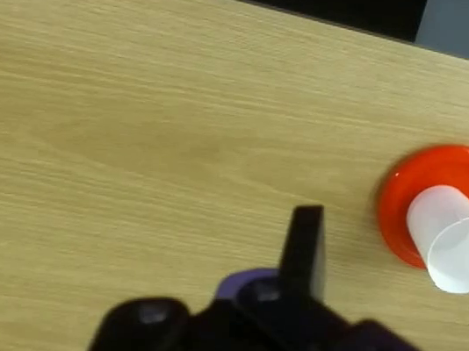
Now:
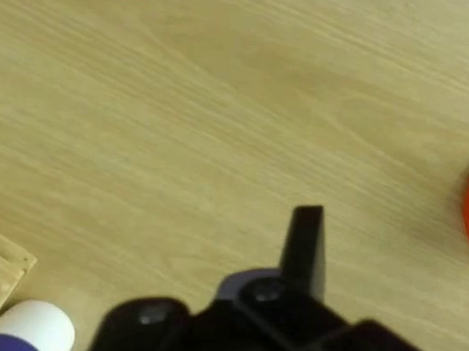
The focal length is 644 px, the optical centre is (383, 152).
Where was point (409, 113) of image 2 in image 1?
[310, 155]
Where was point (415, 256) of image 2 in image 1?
[347, 275]
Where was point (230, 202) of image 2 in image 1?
[164, 275]
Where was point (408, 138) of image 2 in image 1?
[314, 176]
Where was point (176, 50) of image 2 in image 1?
[74, 154]
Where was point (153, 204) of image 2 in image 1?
[89, 297]
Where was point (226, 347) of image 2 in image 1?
on the gripper
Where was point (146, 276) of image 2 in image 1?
out of view
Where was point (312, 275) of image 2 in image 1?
on the gripper
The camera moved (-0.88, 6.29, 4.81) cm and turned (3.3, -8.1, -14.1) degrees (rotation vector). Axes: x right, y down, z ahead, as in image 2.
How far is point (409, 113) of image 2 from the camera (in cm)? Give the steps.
In image 1: (310, 155)
Lens distortion: small
Without the rotation = (310, 155) rotated by (-3.3, 8.1, 14.1) degrees = (397, 185)
Shift in y = 185 − 113 = 72 px
Pixels from centre = 185 − 152 = 33 px
Depth = (focal length × move down − pixels from centre × move ahead) / shift = (644 × 6.29 − 33 × 4.81) / 72 = (4050.76 − 158.73) / 72 = 3892.03 / 72 = 54.1 cm
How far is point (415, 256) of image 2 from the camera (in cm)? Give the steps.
In image 1: (347, 275)
Lens distortion: small
Without the rotation = (347, 275) rotated by (-3.3, 8.1, 14.1) degrees = (404, 312)
Shift in y = 312 − 256 = 56 px
Pixels from centre = 312 − 152 = 160 px
Depth = (focal length × move down − pixels from centre × move ahead) / shift = (644 × 6.29 − 160 × 4.81) / 56 = (4050.76 − 769.6) / 56 = 3281.16 / 56 = 58.6 cm
